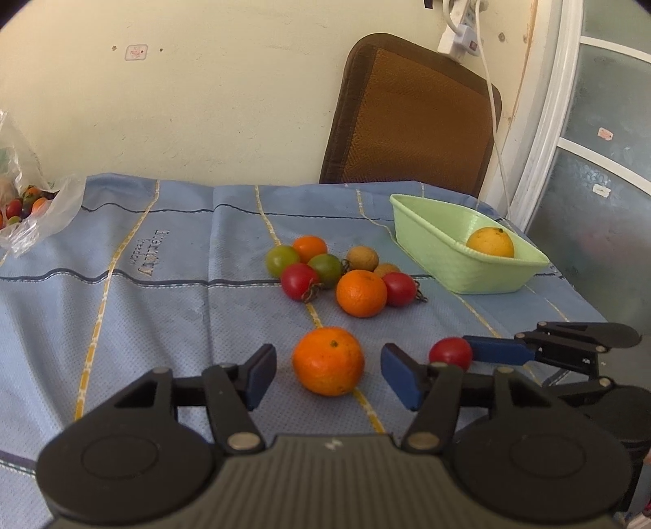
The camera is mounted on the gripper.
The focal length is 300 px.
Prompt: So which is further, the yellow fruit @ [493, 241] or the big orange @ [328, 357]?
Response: the yellow fruit

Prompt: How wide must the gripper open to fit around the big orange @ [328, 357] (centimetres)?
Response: 3.4 centimeters

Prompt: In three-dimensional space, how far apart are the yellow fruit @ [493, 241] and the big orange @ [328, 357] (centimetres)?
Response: 26.9 centimeters

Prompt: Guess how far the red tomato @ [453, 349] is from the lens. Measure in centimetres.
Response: 17.7 centimeters

